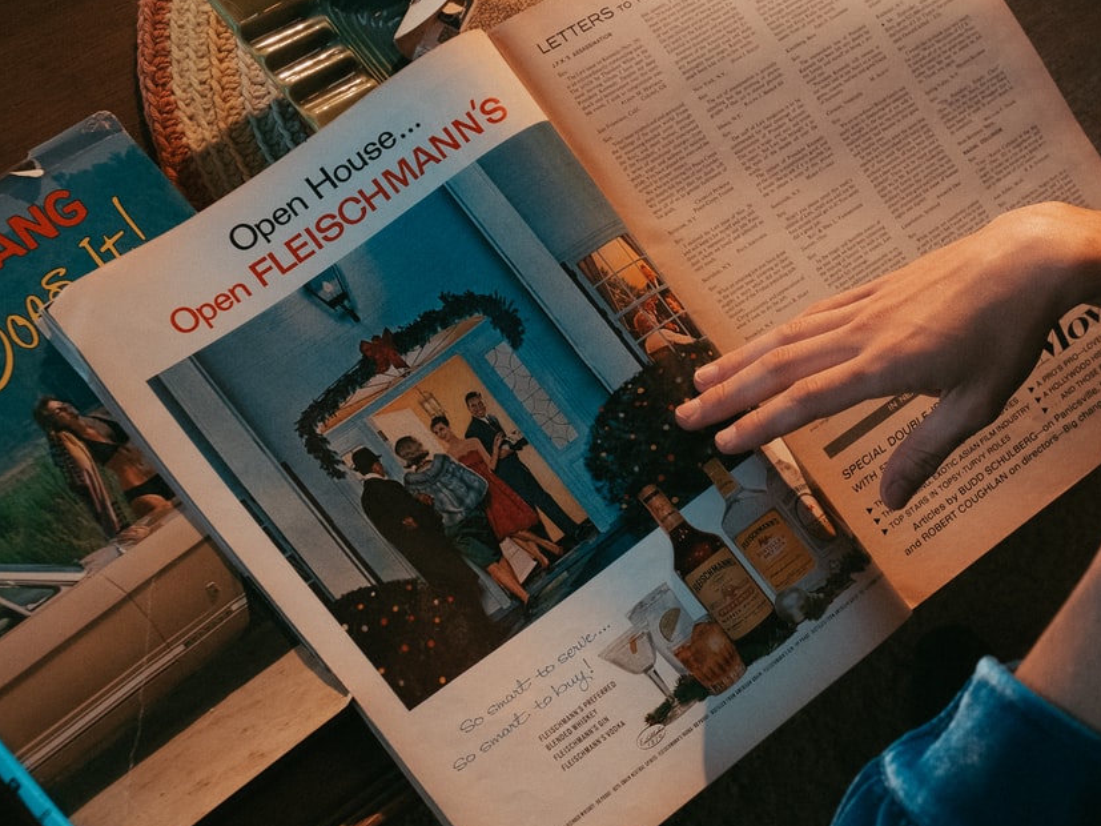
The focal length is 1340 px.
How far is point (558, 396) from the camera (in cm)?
70.7
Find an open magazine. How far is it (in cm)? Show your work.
Pixel: (569, 344)
Endpoints: (313, 648), (1000, 0)
Apparent size = sqrt((1000 - 313)^2 + (648 - 0)^2) = 944 px
Physical size: about 50.0 cm
Distance from the camera = focal length * physical size / apparent size = 1340 * 50.0 / 944 = 71.0 cm
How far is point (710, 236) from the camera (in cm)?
74.9
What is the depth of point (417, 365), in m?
0.695
